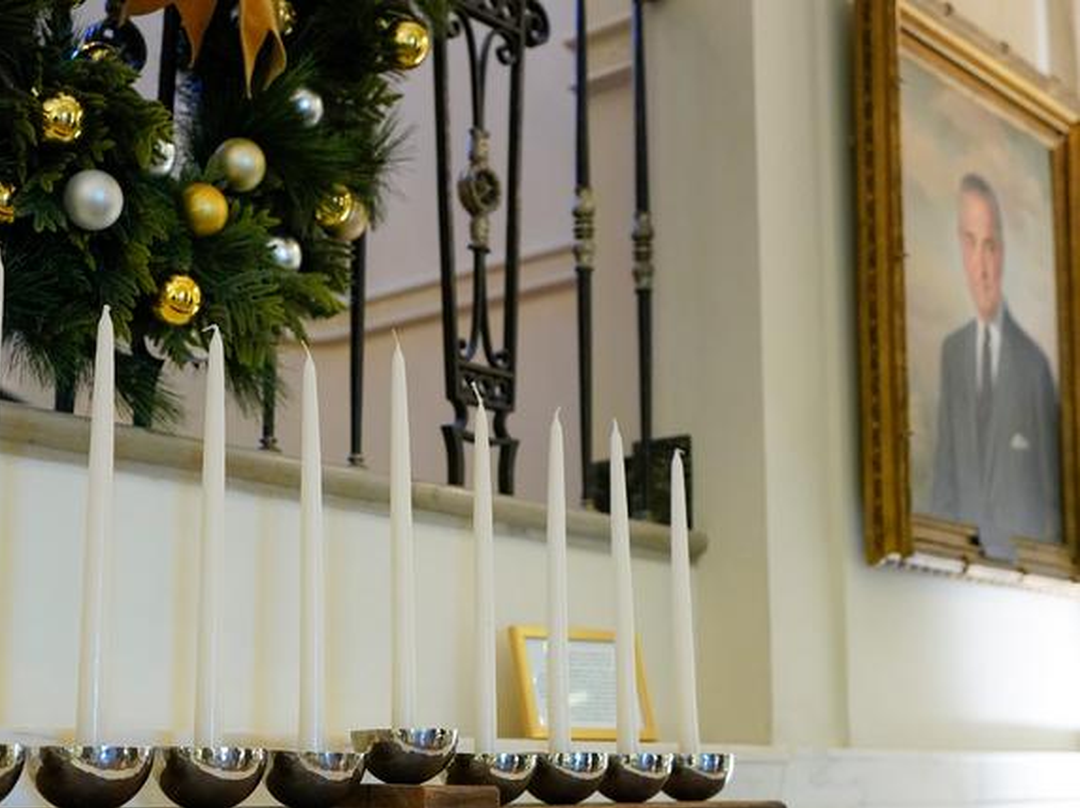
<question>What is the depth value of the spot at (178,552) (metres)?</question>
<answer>2.34 m.</answer>
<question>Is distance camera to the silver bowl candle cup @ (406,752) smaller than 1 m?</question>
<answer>No.</answer>
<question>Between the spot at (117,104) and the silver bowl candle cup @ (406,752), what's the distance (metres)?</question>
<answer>0.69 m.</answer>
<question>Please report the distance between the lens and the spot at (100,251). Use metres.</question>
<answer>2.27 m.</answer>
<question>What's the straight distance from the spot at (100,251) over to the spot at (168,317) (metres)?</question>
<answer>0.09 m.</answer>
